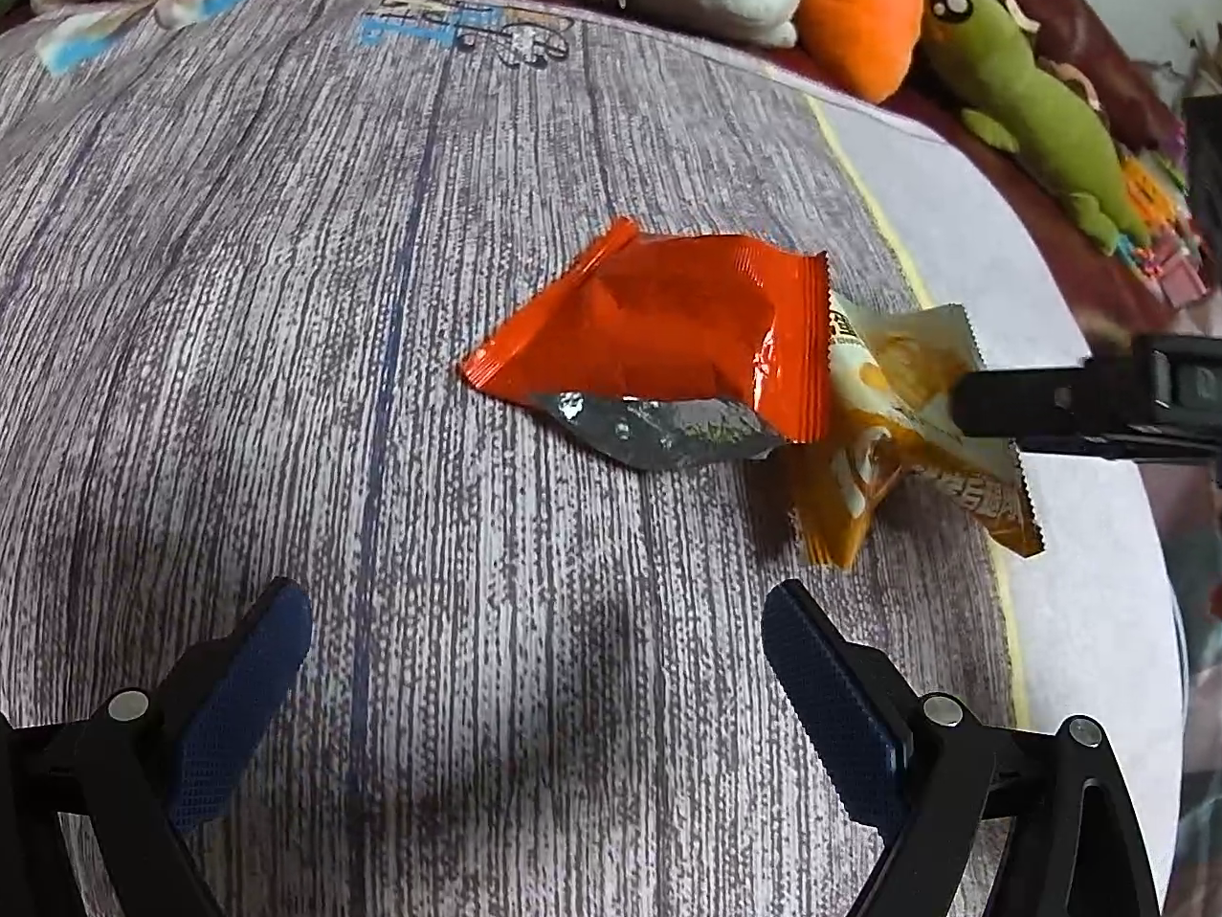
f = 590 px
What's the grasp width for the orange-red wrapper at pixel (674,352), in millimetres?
65 mm
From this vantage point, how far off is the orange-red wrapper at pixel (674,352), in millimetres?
141 mm
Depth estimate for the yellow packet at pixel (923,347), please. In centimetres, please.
17.5 cm
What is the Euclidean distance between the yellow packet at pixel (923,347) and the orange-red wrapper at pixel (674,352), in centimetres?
11.1 cm
